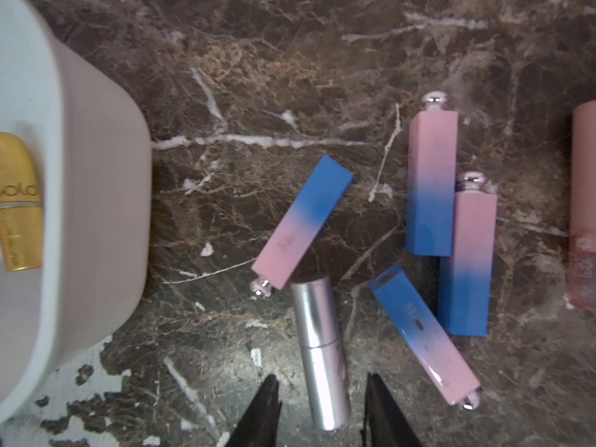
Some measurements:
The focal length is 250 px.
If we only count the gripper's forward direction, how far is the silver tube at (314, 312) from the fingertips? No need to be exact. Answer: 4 centimeters.
